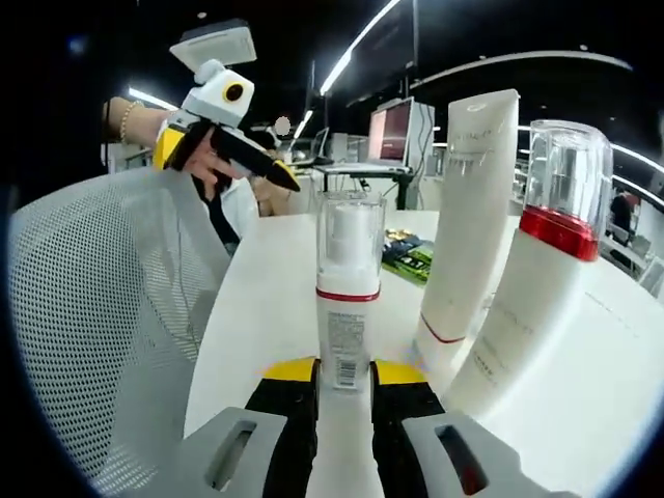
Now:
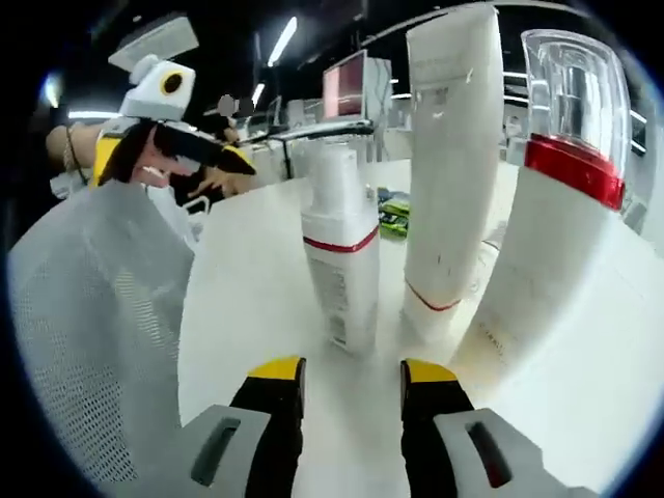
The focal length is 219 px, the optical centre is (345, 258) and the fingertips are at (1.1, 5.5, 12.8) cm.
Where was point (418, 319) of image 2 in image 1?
[427, 349]
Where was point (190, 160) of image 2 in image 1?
[242, 166]
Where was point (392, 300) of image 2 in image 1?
[407, 334]
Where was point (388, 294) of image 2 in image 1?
[405, 329]
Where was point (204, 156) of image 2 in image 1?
[256, 165]
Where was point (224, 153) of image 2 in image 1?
[274, 166]
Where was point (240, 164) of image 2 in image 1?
[287, 180]
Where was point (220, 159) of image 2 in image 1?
[269, 171]
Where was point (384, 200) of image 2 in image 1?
[413, 247]
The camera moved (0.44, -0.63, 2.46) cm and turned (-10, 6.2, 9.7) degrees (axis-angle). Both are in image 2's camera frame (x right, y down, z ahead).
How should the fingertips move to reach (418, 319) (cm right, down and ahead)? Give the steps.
Same point in image 1: (427, 349)
Lens distortion: too large to triangulate
Depth: about 13.4 cm
Right of the camera: about 4.8 cm
Down from the camera: about 4.0 cm
From the fingertips = (right, down, depth) - fingertips = (4.8, 4.0, 13.4) - (1.1, 5.5, 12.8) = (3.7, -1.5, 0.6) cm
Would closing now pinch that exact spot? maybe
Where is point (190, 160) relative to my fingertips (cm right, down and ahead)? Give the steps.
Same point in image 1: (242, 166)
Lens distortion: too large to triangulate
Depth: about 18.2 cm
Right of the camera: about -17.4 cm
Down from the camera: about -11.1 cm
From the fingertips = (right, down, depth) - fingertips = (-17.4, -11.1, 18.2) - (1.1, 5.5, 12.8) = (-18.5, -16.6, 5.4) cm
Would closing now pinch that exact spot? no
